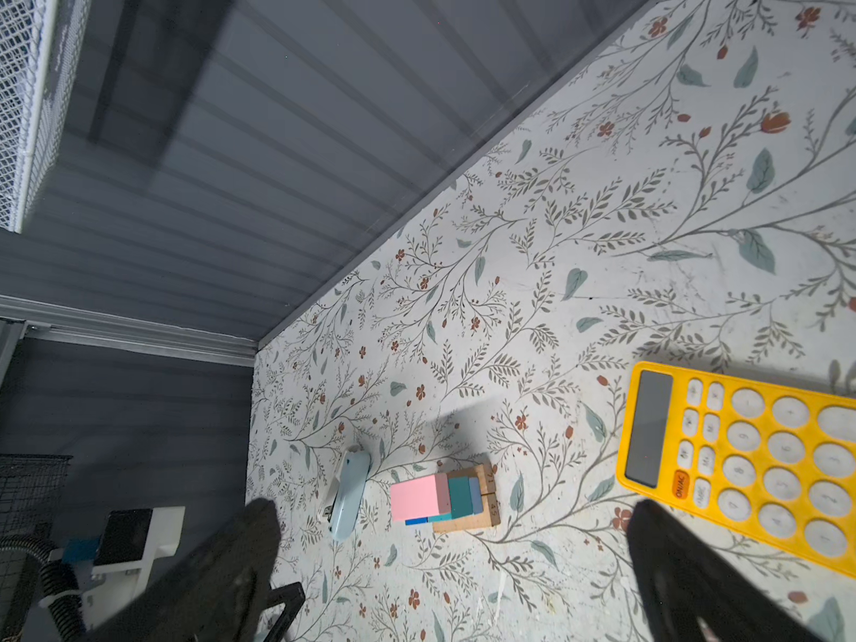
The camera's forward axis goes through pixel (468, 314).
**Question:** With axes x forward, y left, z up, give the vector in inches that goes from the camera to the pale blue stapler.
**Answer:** (17.8, 5.2, -8.4)

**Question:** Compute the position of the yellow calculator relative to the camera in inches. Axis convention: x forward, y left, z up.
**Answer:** (8.3, -7.3, -3.4)

